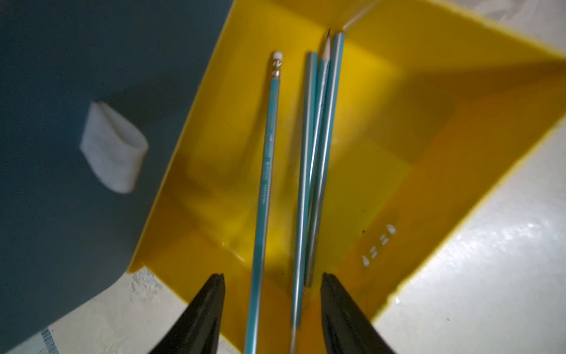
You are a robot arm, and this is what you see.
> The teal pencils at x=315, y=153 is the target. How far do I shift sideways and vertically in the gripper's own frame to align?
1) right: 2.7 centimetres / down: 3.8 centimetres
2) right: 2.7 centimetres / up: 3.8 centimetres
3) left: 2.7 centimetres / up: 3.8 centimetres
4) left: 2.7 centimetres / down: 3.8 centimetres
2
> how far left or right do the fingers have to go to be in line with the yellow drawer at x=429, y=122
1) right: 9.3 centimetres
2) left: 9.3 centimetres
1
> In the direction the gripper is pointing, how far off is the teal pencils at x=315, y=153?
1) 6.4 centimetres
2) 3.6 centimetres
1
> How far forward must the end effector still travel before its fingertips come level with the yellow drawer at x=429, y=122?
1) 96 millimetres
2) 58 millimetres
2
